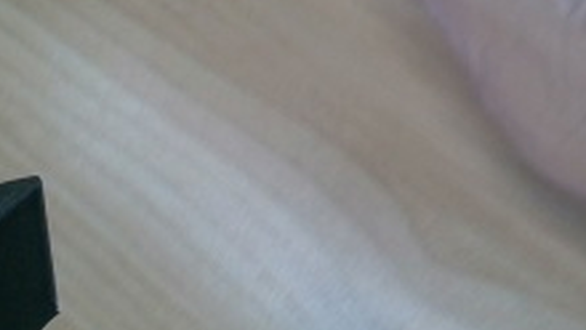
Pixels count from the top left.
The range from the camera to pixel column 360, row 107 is 181 millimeters.
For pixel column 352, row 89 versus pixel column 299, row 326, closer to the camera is pixel column 299, row 326.
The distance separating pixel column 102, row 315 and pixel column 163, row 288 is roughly 17 millimeters.
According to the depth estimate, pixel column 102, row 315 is 149 millimeters from the camera.
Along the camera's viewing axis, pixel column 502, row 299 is 157 millimeters out.
